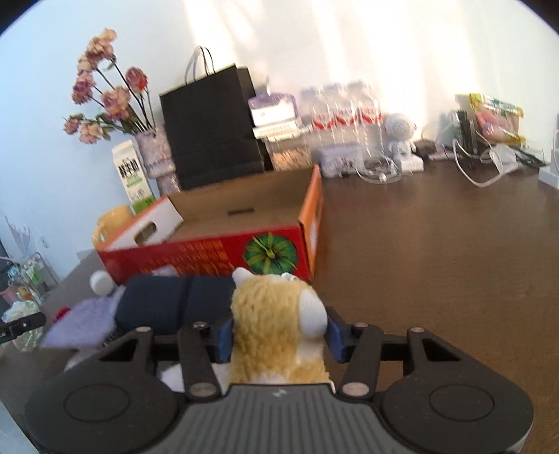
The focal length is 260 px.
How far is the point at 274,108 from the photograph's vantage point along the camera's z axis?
1.728 ft

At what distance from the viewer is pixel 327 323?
11.3cm

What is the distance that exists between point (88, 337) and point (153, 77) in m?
0.789

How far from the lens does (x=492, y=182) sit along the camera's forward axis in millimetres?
396

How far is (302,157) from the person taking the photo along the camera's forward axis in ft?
1.968

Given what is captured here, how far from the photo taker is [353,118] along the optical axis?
23.00 inches

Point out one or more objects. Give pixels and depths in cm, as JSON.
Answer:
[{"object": "purple cloth", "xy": [83, 322], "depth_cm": 26.8}, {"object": "dark blue pouch", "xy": [174, 306], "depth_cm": 20.6}, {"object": "white bottle cap", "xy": [99, 281], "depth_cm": 34.2}]

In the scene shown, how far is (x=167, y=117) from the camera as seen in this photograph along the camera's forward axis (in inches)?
23.62

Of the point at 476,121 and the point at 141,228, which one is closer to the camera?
the point at 141,228

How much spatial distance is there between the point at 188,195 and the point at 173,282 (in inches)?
13.06

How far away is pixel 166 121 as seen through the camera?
607 mm

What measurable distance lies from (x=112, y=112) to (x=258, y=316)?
0.706 m

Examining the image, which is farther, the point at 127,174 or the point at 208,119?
the point at 127,174

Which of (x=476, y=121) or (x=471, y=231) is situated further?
(x=476, y=121)

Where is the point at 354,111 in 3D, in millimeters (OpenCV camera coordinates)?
(189, -362, 579)

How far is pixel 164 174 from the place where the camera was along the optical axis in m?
0.697

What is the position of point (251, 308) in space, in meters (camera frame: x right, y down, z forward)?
(-0.013, 0.025, 0.116)

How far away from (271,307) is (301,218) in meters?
0.155
